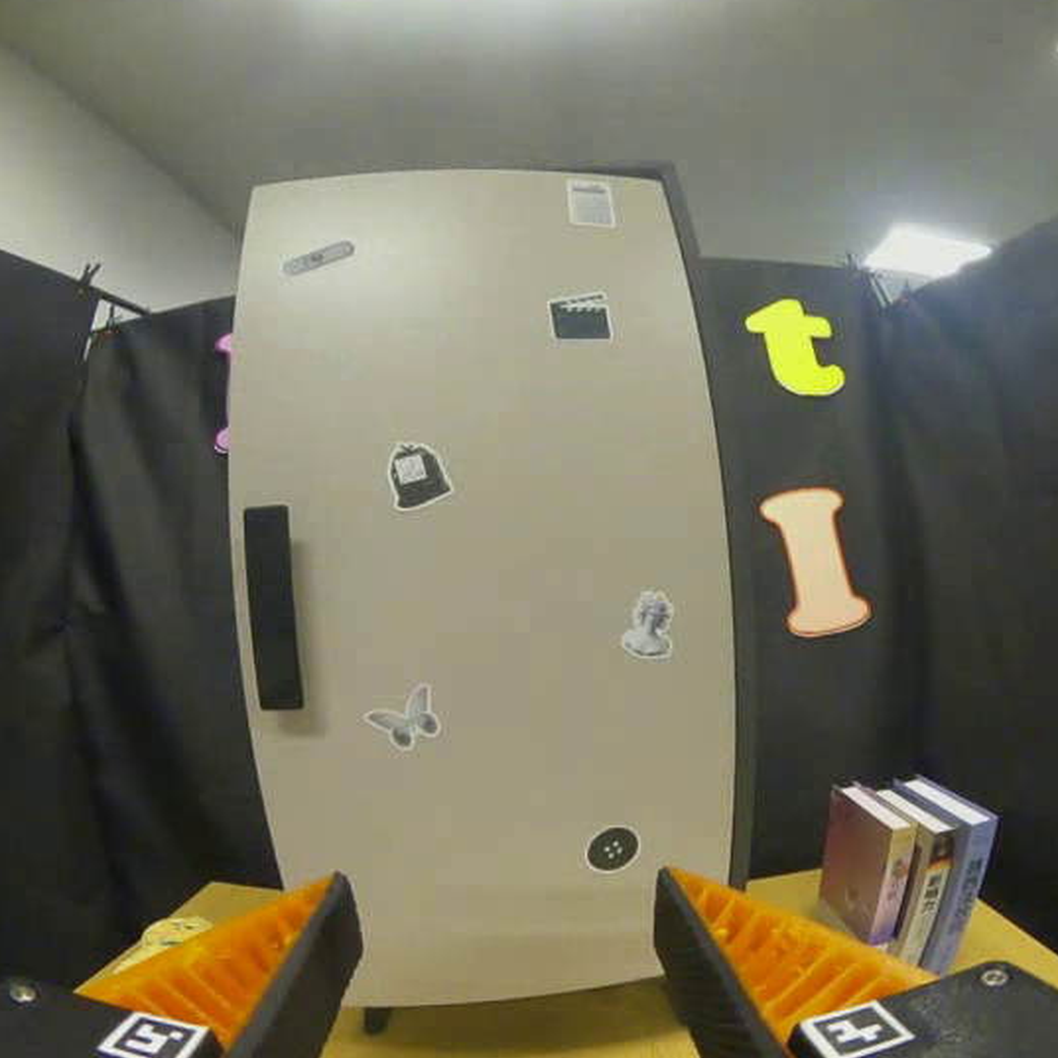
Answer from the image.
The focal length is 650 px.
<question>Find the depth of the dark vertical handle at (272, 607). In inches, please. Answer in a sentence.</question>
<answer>Along the camera's viewing axis, the dark vertical handle at (272, 607) is 15.9 inches out.</answer>
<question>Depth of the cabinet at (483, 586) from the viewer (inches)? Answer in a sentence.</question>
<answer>The distance between the lens and the cabinet at (483, 586) is 17.2 inches.</answer>
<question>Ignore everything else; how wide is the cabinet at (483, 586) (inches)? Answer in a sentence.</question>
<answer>The width across the cabinet at (483, 586) works out to 13.4 inches.</answer>
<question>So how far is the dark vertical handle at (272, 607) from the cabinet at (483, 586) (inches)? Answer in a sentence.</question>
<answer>In the real scene, the dark vertical handle at (272, 607) and the cabinet at (483, 586) are separated by 5.6 inches, point to point.</answer>
